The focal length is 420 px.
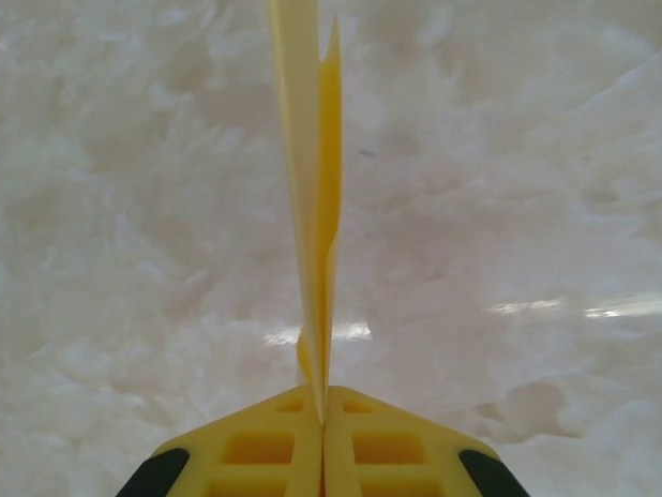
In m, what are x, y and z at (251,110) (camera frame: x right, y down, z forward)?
(-0.048, -0.083, 0.253)

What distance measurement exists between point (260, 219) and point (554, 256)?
0.155 m

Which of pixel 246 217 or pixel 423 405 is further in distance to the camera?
pixel 246 217

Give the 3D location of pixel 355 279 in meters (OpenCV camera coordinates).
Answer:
(0.013, 0.016, 0.228)

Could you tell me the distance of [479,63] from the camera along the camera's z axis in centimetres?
22.1

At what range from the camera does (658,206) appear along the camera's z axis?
0.194 metres

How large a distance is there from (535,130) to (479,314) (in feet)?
0.314

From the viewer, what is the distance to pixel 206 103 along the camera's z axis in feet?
0.858

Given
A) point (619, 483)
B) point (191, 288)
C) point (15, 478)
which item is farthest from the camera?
point (15, 478)

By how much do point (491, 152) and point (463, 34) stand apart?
0.066 m

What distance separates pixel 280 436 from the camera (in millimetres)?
70

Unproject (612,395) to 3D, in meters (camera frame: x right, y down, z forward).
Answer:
(0.128, 0.067, 0.192)

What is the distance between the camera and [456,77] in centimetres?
22.3

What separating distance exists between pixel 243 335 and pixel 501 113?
184mm

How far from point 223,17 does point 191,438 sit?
0.882 feet

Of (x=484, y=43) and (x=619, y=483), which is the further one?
(x=484, y=43)

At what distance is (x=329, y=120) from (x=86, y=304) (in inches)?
7.80

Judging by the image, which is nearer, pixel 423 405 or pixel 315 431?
pixel 315 431

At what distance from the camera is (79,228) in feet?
0.919

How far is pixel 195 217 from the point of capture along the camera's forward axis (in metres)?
0.257

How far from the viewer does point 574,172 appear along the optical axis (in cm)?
20.4

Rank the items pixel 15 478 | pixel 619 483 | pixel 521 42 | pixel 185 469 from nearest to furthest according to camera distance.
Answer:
pixel 185 469 → pixel 619 483 → pixel 521 42 → pixel 15 478

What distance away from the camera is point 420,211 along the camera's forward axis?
222 mm
